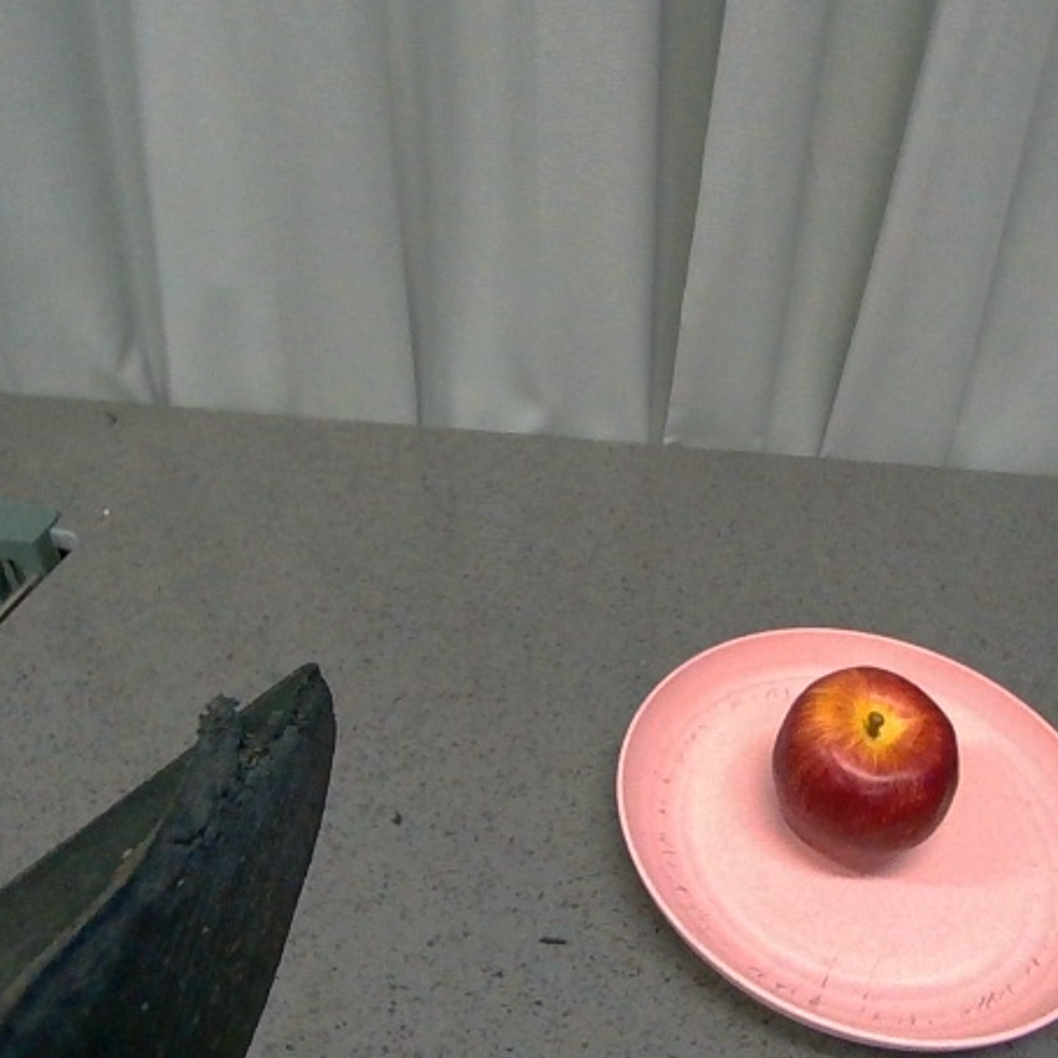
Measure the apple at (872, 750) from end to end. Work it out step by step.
Real size ≈ 8.4 cm
Opposite edges: (822, 852), (908, 679)
Size in pixels = √((908 − 822)² + (852 − 679)²) = 193 px
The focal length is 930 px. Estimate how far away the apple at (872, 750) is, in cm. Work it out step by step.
Depth = focal length × real size ÷ size in pixels = 930 × 8.4 ÷ 193 = 40.5 cm
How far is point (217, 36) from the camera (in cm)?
60.7
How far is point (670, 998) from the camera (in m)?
0.363
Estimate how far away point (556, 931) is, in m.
0.385
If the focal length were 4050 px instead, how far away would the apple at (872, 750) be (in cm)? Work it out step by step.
Depth = focal length × real size ÷ size in pixels = 4050 × 8.4 ÷ 193 = 176.3 cm
